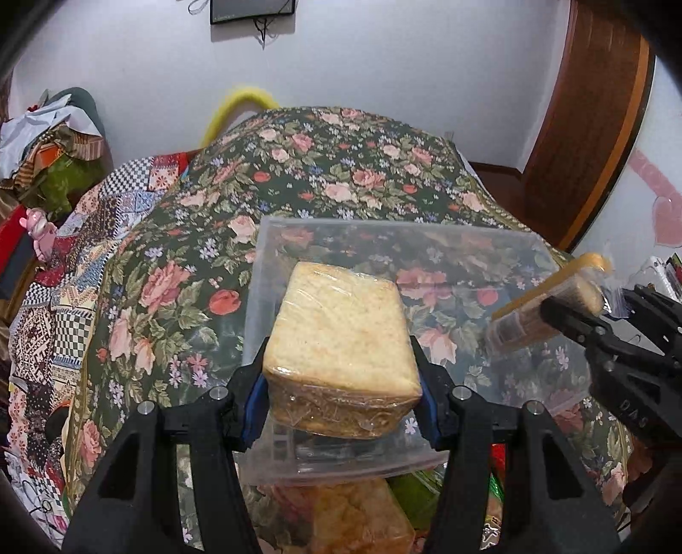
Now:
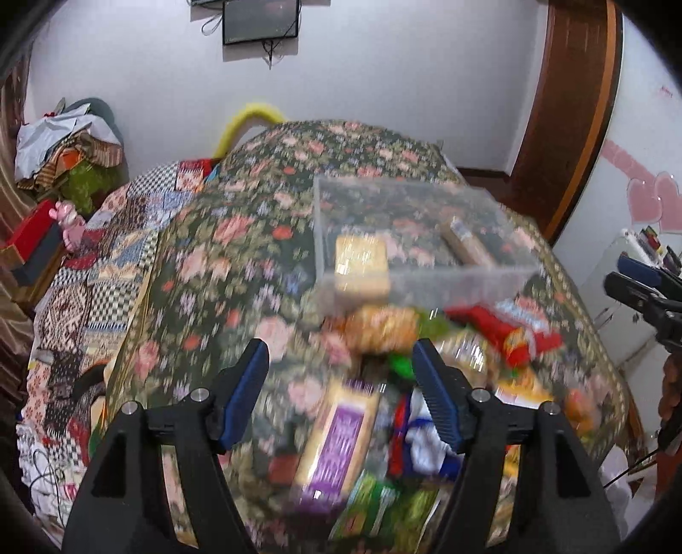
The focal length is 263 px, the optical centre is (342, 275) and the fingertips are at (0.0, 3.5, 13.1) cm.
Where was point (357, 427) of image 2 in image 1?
out of view
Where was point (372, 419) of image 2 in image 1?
out of view
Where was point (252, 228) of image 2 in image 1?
[185, 290]
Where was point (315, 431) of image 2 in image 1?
out of view
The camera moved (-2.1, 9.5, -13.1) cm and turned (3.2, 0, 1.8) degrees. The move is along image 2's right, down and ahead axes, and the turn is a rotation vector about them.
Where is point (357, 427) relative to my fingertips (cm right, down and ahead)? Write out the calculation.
In image 1: out of view, so can't triangulate
Depth by eye ≈ 17.6 cm
Right of the camera ≈ 1.1 cm
Down from the camera ≈ 11.6 cm
Offset = (right, down, depth) - fingertips = (1.1, 11.6, 17.6) - (0.0, 3.5, 13.1) = (1.1, 8.1, 4.5) cm
Would closing now pinch that exact spot? no
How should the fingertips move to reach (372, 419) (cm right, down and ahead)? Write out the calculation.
In image 1: out of view, so can't triangulate
Depth by eye ≈ 18.3 cm
Right of the camera ≈ 2.3 cm
Down from the camera ≈ 11.3 cm
Offset = (right, down, depth) - fingertips = (2.3, 11.3, 18.3) - (0.0, 3.5, 13.1) = (2.3, 7.8, 5.2) cm
Would closing now pinch that exact spot? no
